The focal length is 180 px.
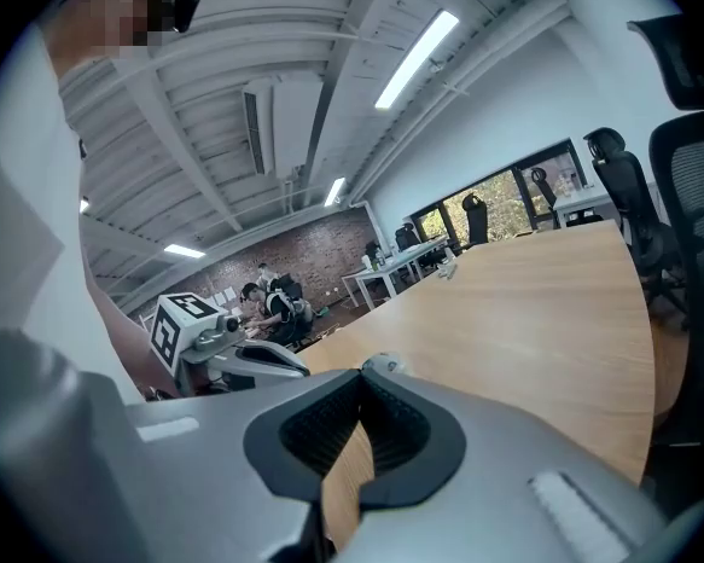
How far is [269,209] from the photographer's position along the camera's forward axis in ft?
12.189

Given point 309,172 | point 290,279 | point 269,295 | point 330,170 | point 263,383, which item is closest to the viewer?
point 263,383

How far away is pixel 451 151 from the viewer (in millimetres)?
2313

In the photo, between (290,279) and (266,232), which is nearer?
(290,279)

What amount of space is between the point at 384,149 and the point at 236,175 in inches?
96.77

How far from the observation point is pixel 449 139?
2.209 m

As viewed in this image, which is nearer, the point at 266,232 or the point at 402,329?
the point at 402,329

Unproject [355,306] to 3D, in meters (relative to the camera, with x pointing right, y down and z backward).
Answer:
(0.074, 0.516, -3.783)

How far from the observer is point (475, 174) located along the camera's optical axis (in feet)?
7.219

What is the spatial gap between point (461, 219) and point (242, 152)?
12.092ft

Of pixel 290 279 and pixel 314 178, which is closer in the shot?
pixel 290 279

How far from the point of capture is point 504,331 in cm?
28.6

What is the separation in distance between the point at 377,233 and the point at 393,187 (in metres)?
1.295

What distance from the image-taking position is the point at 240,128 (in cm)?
154.0

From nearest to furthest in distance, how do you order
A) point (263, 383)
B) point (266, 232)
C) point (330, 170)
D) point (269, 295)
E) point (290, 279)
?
point (263, 383), point (269, 295), point (290, 279), point (330, 170), point (266, 232)

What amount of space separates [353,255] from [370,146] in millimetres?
2596

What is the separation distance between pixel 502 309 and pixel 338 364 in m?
0.432

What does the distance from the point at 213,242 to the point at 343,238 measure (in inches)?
123.25

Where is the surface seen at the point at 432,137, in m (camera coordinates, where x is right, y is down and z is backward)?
(1.331, -2.428, -2.418)

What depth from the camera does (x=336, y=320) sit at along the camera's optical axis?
3.393 m

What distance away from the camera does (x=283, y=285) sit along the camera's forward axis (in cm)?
229.8

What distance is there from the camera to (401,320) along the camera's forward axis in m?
0.557

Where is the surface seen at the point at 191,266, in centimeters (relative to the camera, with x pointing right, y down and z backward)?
(-364.6, -32.9, -342.1)
